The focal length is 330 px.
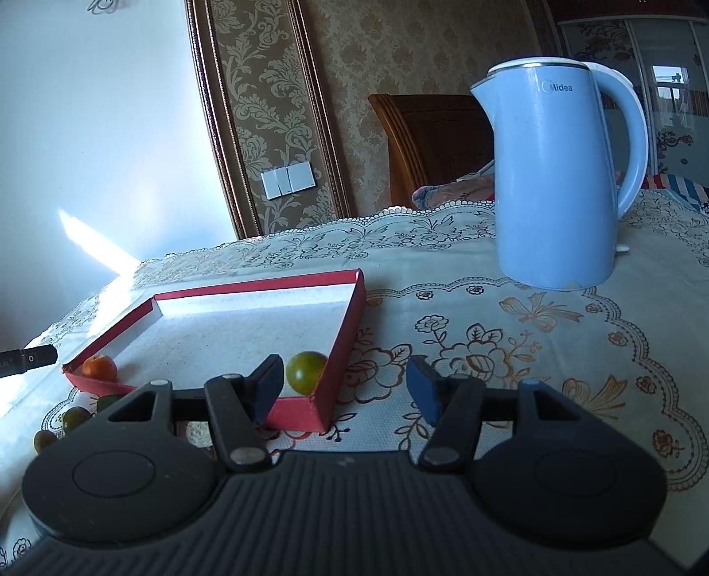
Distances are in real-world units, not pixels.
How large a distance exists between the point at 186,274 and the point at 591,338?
2.164 feet

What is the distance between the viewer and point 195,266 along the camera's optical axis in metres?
0.662

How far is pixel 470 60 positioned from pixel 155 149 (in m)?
1.635

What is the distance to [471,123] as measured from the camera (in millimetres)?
1376

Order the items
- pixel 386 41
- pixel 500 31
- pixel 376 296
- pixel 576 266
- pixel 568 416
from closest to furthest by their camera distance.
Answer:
pixel 568 416 → pixel 576 266 → pixel 376 296 → pixel 386 41 → pixel 500 31

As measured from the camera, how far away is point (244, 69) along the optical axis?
869 millimetres

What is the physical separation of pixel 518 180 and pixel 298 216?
875mm

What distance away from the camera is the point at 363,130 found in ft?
3.936

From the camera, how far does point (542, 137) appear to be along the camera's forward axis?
248 millimetres

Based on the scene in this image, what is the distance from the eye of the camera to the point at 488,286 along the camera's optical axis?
0.317 meters

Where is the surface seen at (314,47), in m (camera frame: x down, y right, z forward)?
(-0.872, -0.111, 1.010)

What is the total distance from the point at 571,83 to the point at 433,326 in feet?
0.868

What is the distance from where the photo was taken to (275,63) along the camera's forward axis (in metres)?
0.915

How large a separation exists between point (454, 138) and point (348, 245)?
1064mm

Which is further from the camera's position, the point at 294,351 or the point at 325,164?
the point at 325,164

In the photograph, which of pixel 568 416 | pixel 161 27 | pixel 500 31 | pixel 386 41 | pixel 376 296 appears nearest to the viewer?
pixel 568 416

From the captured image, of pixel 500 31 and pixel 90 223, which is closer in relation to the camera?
pixel 90 223

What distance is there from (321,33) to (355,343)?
1237 mm

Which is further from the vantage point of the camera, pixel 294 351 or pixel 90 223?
pixel 90 223

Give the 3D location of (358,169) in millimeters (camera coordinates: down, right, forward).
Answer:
(-426, 53, 1225)

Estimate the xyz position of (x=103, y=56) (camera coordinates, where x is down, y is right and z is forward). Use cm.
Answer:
(-72.4, -77.9, 65.9)

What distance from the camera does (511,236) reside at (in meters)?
0.317

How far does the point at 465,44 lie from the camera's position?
139.9cm
